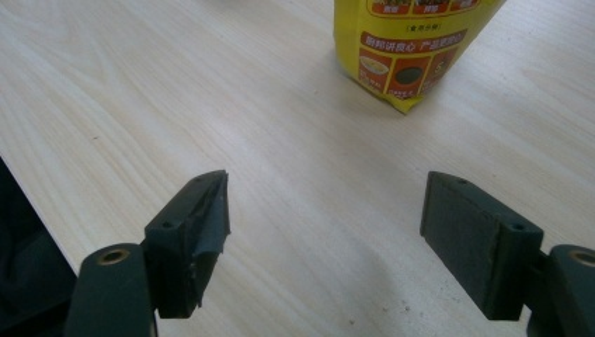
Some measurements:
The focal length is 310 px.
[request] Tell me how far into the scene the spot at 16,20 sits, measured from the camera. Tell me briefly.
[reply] Somewhere near 211 mm.
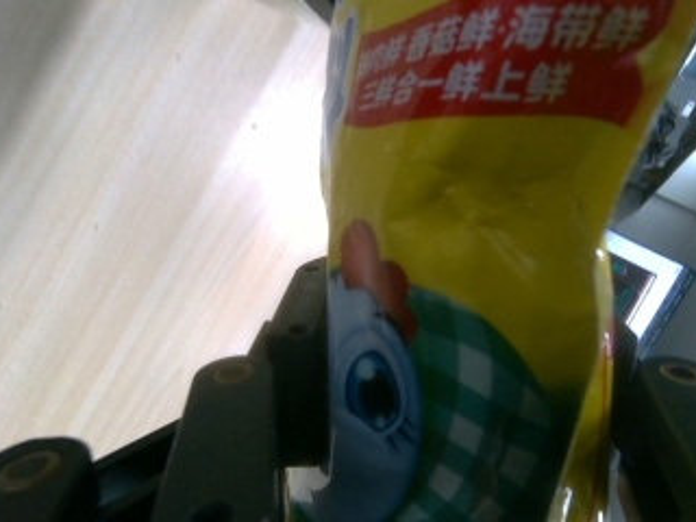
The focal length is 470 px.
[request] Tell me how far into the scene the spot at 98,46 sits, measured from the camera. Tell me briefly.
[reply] Somewhere near 177 mm.
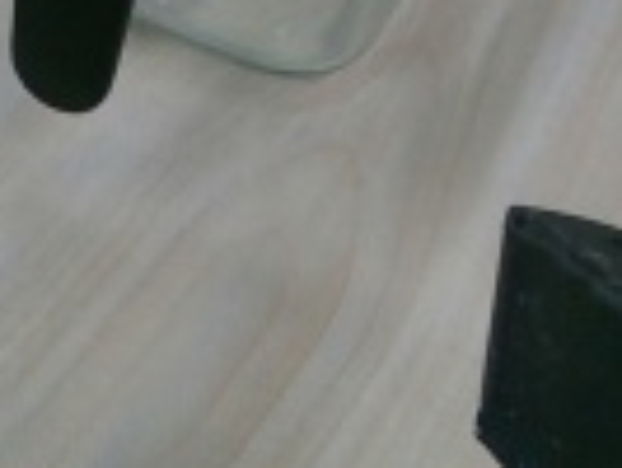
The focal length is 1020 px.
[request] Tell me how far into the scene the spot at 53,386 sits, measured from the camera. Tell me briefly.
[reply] Somewhere near 139 mm.
